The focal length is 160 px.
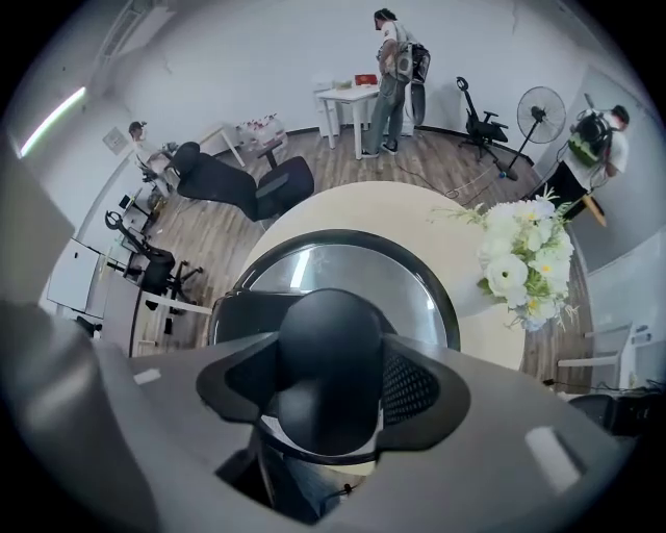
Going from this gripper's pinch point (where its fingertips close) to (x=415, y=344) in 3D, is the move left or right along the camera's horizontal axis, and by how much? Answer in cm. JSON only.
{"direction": "right", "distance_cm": 4.4}

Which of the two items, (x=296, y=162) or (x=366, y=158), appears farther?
(x=366, y=158)

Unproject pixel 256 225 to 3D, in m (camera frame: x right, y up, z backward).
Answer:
(-0.856, 0.404, -1.661)

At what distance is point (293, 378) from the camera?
0.07 meters

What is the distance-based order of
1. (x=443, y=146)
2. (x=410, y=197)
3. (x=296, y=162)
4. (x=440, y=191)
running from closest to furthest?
(x=410, y=197) → (x=296, y=162) → (x=440, y=191) → (x=443, y=146)

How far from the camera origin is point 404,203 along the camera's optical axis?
21.26 inches

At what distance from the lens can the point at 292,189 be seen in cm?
106.2

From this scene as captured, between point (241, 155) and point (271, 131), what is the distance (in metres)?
0.92

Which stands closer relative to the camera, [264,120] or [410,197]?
[410,197]

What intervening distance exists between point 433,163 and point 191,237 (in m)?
3.48

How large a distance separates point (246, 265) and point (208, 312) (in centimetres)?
125.3

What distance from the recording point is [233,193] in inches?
38.66

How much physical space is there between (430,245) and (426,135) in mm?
2682

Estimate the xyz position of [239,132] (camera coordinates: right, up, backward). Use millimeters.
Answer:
(-1694, 2360, -2160)

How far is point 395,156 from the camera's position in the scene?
68.85 inches

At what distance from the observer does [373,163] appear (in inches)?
68.70

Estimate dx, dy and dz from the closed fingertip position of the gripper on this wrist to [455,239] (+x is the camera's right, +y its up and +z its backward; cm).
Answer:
(42.5, 12.4, -34.6)

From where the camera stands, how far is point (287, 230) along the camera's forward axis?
0.58 m

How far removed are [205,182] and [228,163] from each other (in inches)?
95.67

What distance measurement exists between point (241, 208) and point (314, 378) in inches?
49.51

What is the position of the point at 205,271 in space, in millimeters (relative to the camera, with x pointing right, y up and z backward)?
(-1491, -121, -1560)

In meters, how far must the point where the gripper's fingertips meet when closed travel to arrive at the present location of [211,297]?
1.86

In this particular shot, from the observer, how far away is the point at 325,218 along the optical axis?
57.1cm

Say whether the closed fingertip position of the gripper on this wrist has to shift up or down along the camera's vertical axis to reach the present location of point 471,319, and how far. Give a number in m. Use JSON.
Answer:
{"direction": "down", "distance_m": 0.116}

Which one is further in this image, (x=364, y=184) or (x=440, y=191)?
(x=440, y=191)

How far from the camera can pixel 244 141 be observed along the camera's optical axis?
2316mm

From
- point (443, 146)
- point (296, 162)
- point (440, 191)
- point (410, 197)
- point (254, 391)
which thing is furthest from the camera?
point (443, 146)
